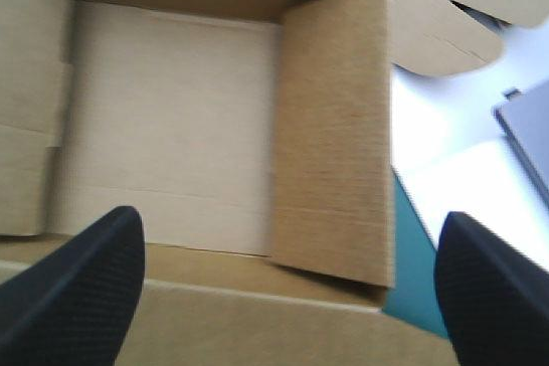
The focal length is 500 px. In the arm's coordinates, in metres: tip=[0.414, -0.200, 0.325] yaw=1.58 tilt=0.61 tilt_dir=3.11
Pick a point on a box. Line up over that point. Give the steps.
Box: pixel (165, 117)
Where the gripper would land: (274, 242)
Gap right in the image ≈ -0.085 m
Gap up in the image ≈ 0.090 m
Image right, in the arm's axes = (cos(yaw), sin(yaw)) = (cos(1.58), sin(1.58)) = (-0.009, 1.000)
Image up, in the arm's axes = (-sin(yaw), cos(yaw)) = (-1.000, -0.009)
Move = gap right × image right + gap up × image up = -0.085 × (-0.009, 1.000) + 0.090 × (-1.000, -0.009) = (-0.089, -0.086) m
New position = tip + move = (0.414, -0.200) + (-0.089, -0.086) = (0.325, -0.286) m
Distance to move = √((-0.089)² + (-0.086)²) = 0.124 m
Lined up before the move (within 0.02 m)? 0.124 ≥ 0.02, so no
